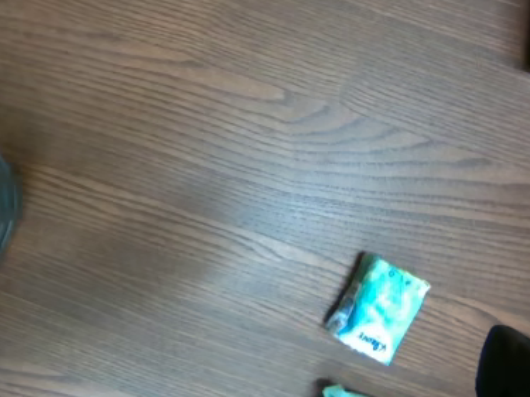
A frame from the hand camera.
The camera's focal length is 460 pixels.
Find the true width of the small teal packet seen at (371, 318). Answer: Roughly 5.4 centimeters
